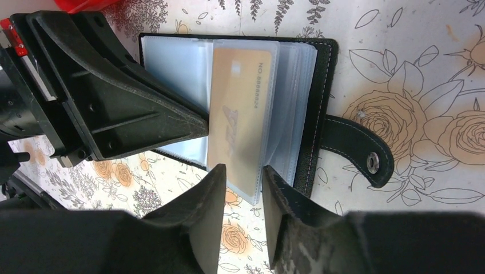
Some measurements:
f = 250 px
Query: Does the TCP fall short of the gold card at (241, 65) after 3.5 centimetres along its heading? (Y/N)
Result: Y
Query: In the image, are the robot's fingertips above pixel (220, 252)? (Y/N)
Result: Y
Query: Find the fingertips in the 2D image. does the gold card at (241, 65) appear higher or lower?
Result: higher
